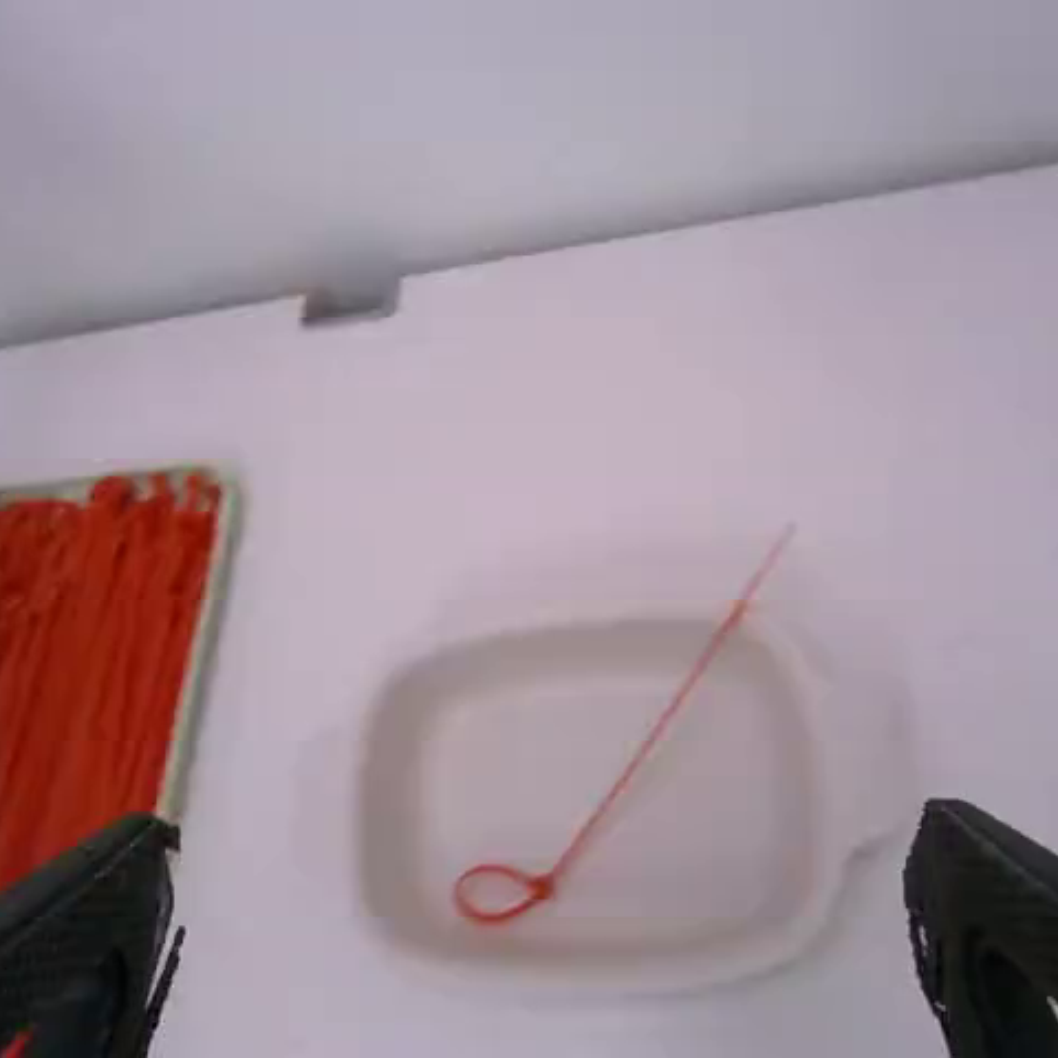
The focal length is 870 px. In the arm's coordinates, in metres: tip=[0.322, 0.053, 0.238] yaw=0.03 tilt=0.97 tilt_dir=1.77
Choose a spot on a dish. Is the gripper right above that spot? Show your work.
Dish: pixel (371, 816)
Spot straight below the gripper: (717, 956)
Error right in the picture ≈ -0.137 m
Error up in the picture ≈ 0.055 m
Picture right, in the arm's axes = (cos(yaw), sin(yaw)) = (cos(0.03), sin(0.03)) = (1.000, 0.030)
Picture up, in the arm's axes = (-sin(yaw), cos(yaw)) = (-0.030, 1.000)
Move = error right × picture right + error up × picture up = -0.137 × (1.000, 0.030) + 0.055 × (-0.030, 1.000) = (-0.139, 0.051) m
Goal = tip + move = (0.322, 0.053) + (-0.139, 0.051) = (0.183, 0.104) m
Length of the move = √((-0.139)² + 0.051²) = 0.148 m
Lined up (within 0.02 m)? 0.148 ≥ 0.02, so no
